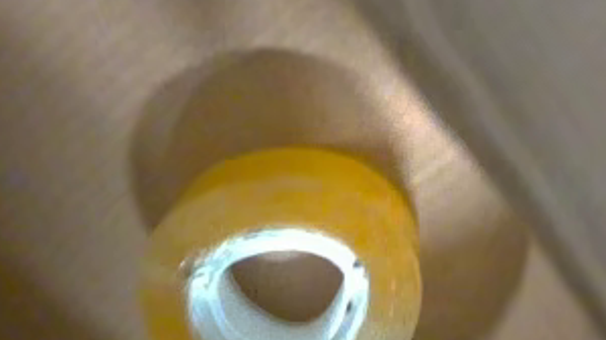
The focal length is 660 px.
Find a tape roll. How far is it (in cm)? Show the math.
Location: (294, 199)
Endpoints: (140, 284), (420, 284)
Span in pixels = 420 - 140 = 280 px
True span ≈ 5.5 cm
Depth = focal length × true span / span in pixels = 660 × 5.5 / 280 = 13.0 cm
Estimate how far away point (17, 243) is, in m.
0.149
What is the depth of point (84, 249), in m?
0.149
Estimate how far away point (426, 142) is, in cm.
13.4
